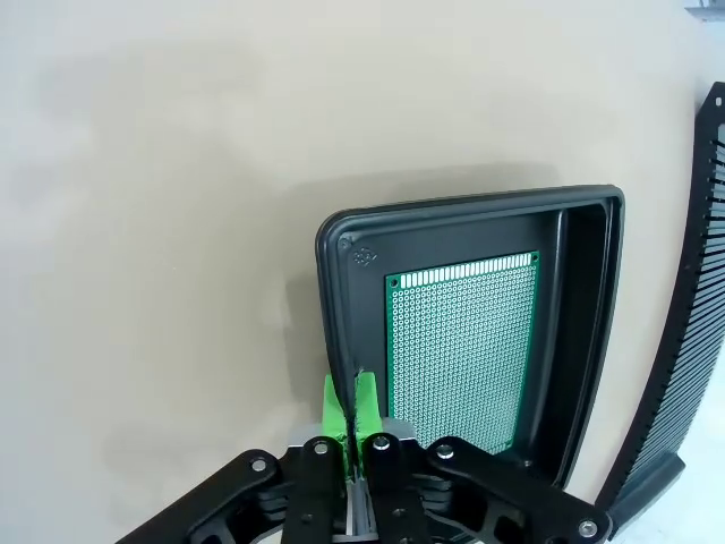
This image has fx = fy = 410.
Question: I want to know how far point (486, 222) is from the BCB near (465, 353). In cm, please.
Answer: ~5.3 cm.

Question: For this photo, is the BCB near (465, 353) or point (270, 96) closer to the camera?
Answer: Point (270, 96).

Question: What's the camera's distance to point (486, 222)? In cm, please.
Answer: ~14.7 cm.

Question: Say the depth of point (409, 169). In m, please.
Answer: ~0.148 m.

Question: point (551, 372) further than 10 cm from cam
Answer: Yes.

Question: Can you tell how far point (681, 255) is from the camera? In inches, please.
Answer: ~10.4 in.

